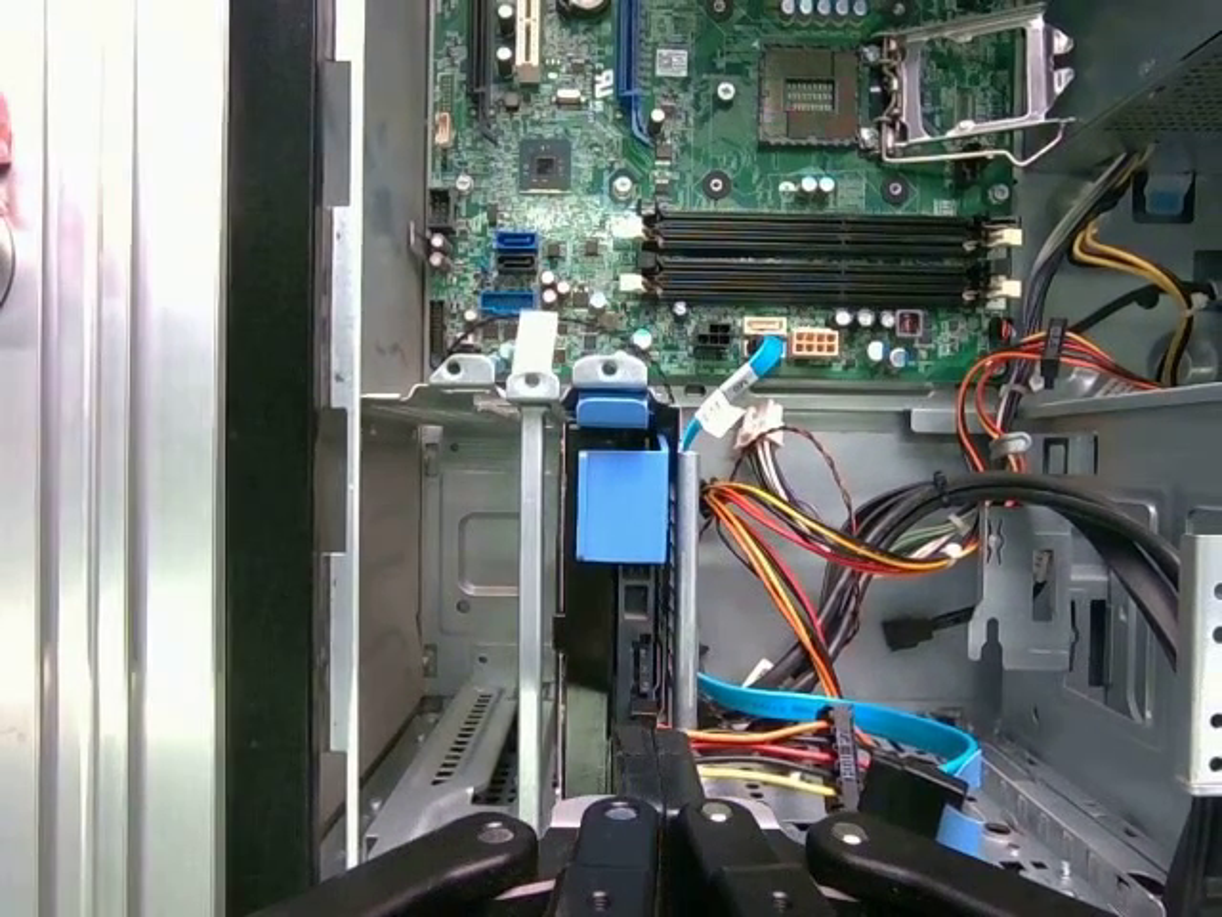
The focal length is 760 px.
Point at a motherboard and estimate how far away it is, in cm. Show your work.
Position in the image: (659, 172)
Endpoints: (430, 191), (1011, 191)
Apparent span = 1011 - 430 = 581 px
Actual span ~ 24.0 cm
Depth = focal length * actual span / apparent span = 760 * 24.0 / 581 = 31.4 cm
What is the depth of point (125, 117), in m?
0.332
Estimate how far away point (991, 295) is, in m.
0.301
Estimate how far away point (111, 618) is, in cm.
33.6
